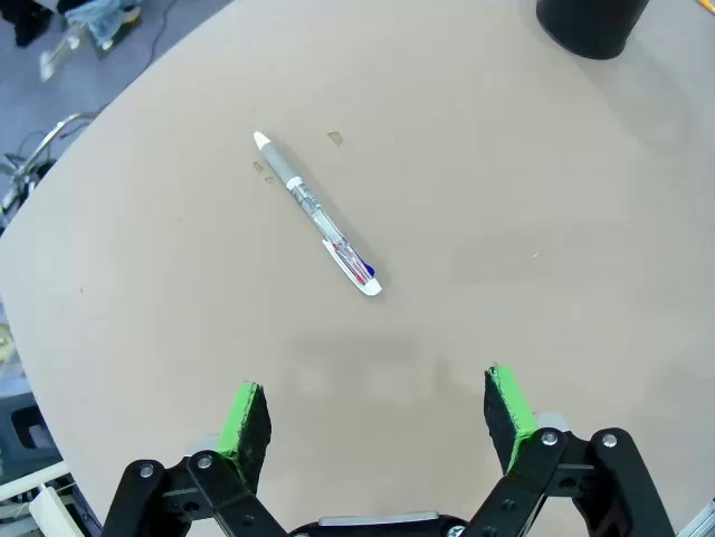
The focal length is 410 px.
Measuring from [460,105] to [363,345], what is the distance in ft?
0.566

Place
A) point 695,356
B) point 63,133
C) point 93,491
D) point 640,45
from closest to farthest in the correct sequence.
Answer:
point 695,356
point 640,45
point 93,491
point 63,133

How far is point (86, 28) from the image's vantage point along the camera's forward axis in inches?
60.69

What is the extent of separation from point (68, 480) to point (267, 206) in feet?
5.284

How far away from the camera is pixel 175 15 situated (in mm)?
1405

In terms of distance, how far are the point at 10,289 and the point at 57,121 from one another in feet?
5.810

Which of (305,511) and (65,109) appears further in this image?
(65,109)

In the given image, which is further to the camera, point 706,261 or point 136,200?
point 136,200

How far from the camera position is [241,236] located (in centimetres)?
27.0

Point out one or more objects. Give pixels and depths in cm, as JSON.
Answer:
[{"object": "silver pen", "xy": [317, 215], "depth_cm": 25.4}]

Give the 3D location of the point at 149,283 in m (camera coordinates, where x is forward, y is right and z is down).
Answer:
(0.280, -0.158, 0.007)

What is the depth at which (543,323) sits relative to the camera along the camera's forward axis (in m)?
0.231

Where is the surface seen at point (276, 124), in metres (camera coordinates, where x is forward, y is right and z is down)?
(0.276, -0.058, -0.108)

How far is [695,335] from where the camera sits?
8.23 inches

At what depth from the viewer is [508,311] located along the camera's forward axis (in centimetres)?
23.5

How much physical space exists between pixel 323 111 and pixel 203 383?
0.686 ft

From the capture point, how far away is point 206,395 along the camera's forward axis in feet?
0.861

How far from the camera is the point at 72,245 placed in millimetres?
300
